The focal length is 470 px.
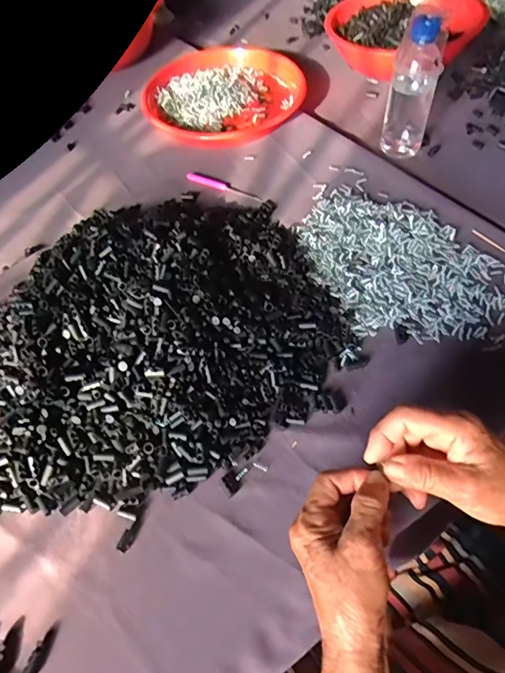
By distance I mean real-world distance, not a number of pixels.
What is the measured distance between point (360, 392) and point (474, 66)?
2.153 feet

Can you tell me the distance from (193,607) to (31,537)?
0.152 meters

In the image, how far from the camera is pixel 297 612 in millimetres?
358

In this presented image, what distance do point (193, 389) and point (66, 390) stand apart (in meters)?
0.124

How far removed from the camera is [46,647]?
13.95 inches

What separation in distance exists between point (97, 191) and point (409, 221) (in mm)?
417

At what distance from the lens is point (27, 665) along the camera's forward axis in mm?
346

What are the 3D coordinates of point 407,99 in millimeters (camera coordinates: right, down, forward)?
(200, -306, 599)

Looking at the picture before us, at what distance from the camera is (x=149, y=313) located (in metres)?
0.478

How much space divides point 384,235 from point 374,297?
94 mm

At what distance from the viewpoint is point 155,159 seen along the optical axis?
69.3 cm

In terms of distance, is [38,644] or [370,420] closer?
[38,644]

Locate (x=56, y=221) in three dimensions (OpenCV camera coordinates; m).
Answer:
(-0.260, -0.153, 0.618)

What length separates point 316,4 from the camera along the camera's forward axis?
0.958 meters

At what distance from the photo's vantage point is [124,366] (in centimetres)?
44.0

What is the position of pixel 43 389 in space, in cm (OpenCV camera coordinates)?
(-19.7, 5.0, 43.8)

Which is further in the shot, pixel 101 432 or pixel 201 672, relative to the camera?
pixel 101 432

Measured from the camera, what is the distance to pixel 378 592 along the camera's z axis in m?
0.281

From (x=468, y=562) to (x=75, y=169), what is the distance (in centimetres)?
68.9

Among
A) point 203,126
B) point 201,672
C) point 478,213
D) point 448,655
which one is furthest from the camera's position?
point 203,126

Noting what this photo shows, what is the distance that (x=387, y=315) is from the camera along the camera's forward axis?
50.3cm

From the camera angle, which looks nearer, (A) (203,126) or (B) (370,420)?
(B) (370,420)

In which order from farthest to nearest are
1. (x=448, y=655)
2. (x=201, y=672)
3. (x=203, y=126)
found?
(x=203, y=126), (x=448, y=655), (x=201, y=672)
